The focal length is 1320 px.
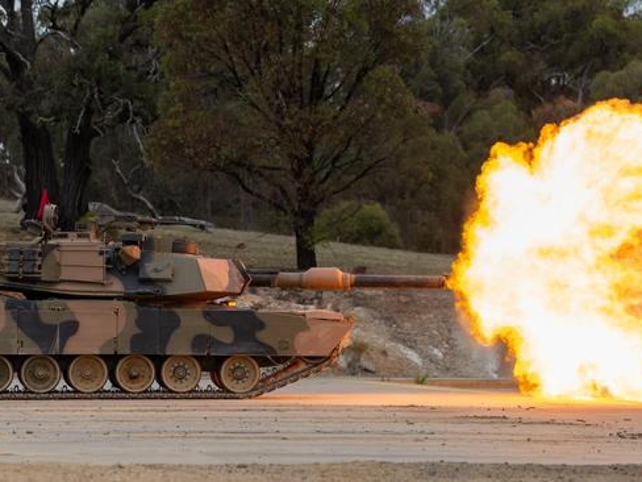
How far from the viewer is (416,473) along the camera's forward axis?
15.3 meters

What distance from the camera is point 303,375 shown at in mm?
27922

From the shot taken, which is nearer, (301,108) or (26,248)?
(26,248)

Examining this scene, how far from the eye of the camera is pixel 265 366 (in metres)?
28.4

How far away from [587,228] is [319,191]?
778 inches

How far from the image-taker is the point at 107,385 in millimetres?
31736

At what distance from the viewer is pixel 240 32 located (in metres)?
44.8

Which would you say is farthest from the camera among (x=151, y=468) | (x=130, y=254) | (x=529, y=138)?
(x=529, y=138)

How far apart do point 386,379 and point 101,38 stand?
63.4 feet

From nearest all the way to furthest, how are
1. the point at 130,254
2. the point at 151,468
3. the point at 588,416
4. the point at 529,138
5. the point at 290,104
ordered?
1. the point at 151,468
2. the point at 588,416
3. the point at 130,254
4. the point at 290,104
5. the point at 529,138

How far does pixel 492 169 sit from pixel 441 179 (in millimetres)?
40031

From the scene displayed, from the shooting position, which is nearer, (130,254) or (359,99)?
(130,254)

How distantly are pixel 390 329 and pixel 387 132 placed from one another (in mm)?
7111

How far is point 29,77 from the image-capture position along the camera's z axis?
50.8m

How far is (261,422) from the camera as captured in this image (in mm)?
21404

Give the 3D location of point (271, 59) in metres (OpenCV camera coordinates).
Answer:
(-1.69, -6.21, 45.25)

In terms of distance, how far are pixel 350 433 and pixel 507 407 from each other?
6.11 m

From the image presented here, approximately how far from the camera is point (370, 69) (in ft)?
154

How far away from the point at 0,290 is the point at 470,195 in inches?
1763

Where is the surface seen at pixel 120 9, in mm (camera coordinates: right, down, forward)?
(-8316, -9573, 54521)

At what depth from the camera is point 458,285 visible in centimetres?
2950

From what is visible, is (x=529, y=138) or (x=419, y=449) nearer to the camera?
(x=419, y=449)

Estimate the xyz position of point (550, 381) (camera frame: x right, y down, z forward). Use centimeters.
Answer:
(502, 307, 2903)
